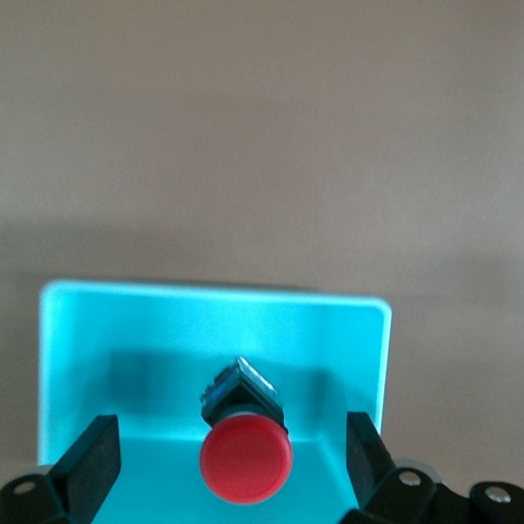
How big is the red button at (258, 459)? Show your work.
Real size ~ 3.7 cm
Opposite edges: (200, 459), (292, 459)
Size in pixels = 292 - 200 = 92 px
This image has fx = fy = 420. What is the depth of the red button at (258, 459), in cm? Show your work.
Distance from the camera = focal length * real size / size in pixels = 420 * 3.7 / 92 = 16.9 cm
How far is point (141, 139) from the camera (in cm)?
23.5
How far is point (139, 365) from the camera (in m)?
0.244
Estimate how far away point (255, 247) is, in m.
0.244
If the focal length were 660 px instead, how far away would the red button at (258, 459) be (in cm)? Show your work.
Distance from the camera = focal length * real size / size in pixels = 660 * 3.7 / 92 = 26.5 cm
